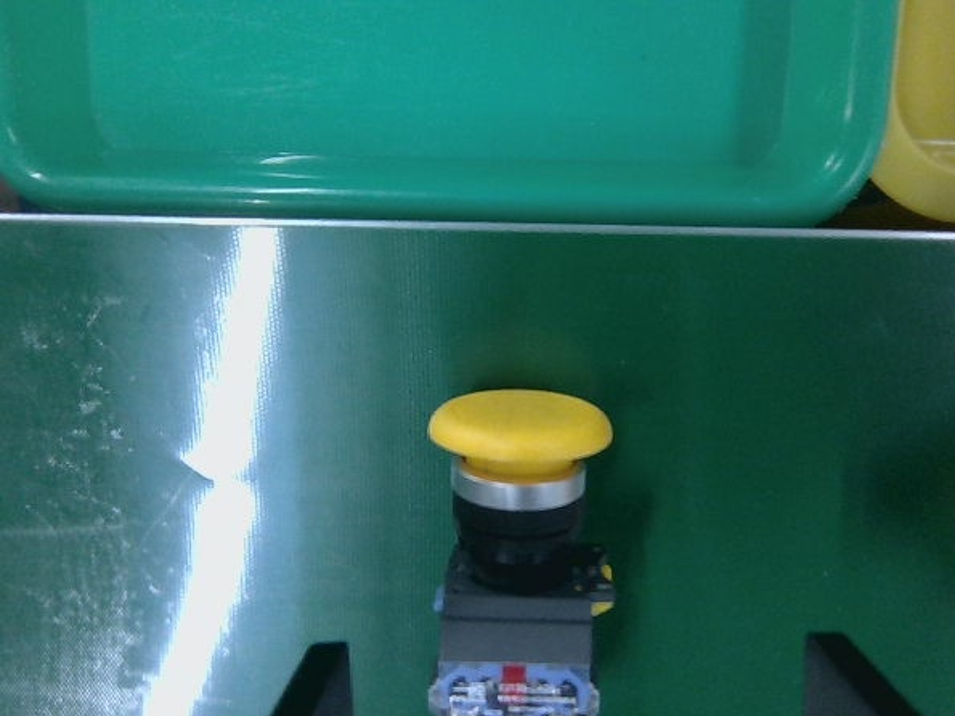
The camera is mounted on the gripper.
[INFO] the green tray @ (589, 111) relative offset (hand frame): 1.0 cm to the right, 13.2 cm up, 7.8 cm forward
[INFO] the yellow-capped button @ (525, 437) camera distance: 15.3 cm
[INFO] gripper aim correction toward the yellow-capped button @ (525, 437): 1.0 cm to the left, 4.7 cm up
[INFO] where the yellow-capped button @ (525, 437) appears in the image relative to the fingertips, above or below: above
